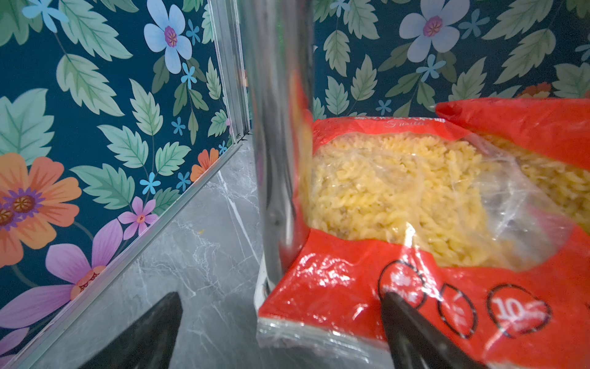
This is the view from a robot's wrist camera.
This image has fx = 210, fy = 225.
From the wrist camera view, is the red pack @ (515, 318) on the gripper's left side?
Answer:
No
